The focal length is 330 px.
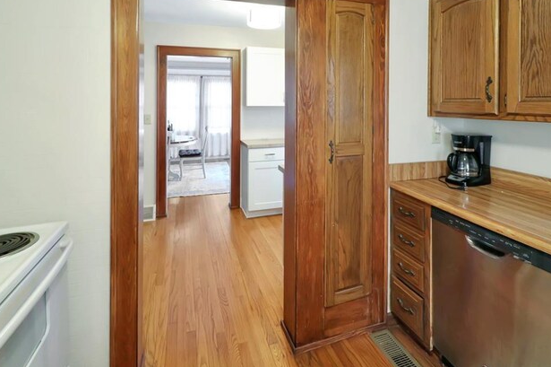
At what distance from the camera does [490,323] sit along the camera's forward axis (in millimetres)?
1417

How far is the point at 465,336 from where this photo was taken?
156 cm

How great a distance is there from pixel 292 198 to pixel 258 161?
2434 millimetres

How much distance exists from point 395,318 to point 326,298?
1.74 feet

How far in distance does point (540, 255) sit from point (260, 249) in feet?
7.95

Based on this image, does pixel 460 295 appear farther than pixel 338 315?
No

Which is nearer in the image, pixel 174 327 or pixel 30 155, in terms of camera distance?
pixel 30 155

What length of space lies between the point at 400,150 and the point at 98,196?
1705 millimetres

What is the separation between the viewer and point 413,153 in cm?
211

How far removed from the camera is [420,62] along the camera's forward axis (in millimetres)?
2052

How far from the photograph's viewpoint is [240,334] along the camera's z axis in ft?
6.59

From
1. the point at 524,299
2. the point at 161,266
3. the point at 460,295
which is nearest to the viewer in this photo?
the point at 524,299

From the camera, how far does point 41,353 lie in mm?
1063

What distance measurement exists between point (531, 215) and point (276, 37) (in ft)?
12.7

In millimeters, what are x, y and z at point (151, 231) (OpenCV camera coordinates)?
(-1431, 549, 3795)

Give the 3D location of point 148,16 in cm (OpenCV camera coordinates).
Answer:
(-151, -197, 386)

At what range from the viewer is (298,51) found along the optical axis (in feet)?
5.58

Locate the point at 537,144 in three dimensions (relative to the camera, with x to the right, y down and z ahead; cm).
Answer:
(143, -22, 180)

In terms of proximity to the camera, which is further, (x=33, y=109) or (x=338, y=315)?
(x=338, y=315)

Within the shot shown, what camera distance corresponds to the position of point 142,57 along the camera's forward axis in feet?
5.10

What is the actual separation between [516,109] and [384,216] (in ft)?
2.82

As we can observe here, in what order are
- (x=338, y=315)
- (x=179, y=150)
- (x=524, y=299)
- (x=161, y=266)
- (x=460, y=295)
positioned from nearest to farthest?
(x=524, y=299) < (x=460, y=295) < (x=338, y=315) < (x=161, y=266) < (x=179, y=150)

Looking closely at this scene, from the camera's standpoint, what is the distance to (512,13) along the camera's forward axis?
1.52 m
